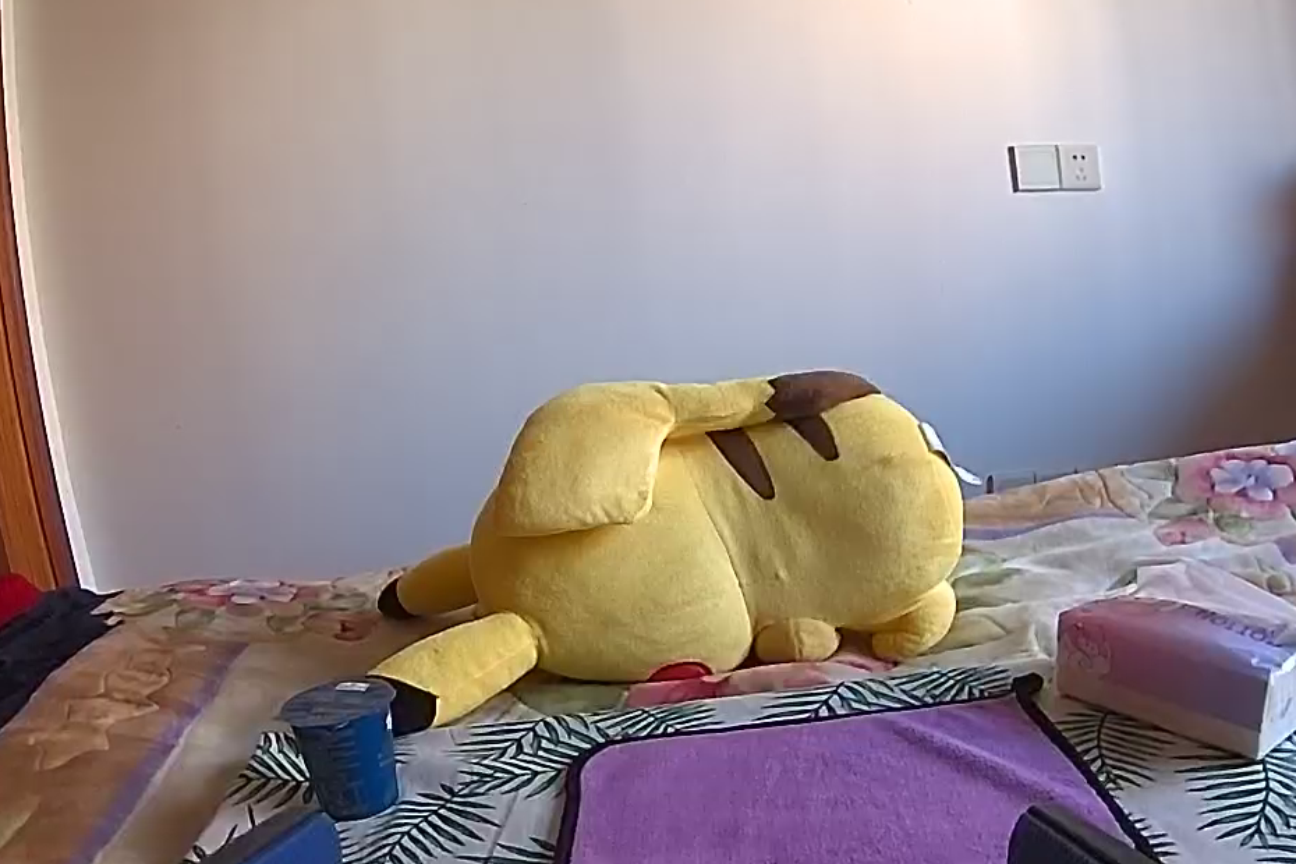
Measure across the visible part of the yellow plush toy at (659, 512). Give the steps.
Actual size ≈ 21.5 cm
Opposite edges: (641, 383), (681, 661)
Apparent size = √((681 − 641)² + (661 − 383)²) = 281 px
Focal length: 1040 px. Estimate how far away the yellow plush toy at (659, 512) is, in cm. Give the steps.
Distance = focal length × actual size / apparent size = 1040 × 21.5 / 281 = 79.6 cm
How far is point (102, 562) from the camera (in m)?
1.860
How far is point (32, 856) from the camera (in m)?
0.537
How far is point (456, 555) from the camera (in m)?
0.913
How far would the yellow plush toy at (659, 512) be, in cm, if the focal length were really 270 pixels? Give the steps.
Distance = focal length × actual size / apparent size = 270 × 21.5 / 281 = 20.7 cm
